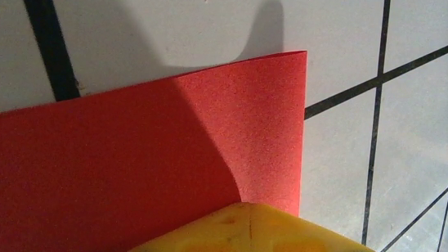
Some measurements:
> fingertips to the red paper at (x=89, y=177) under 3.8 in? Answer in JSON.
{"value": true}
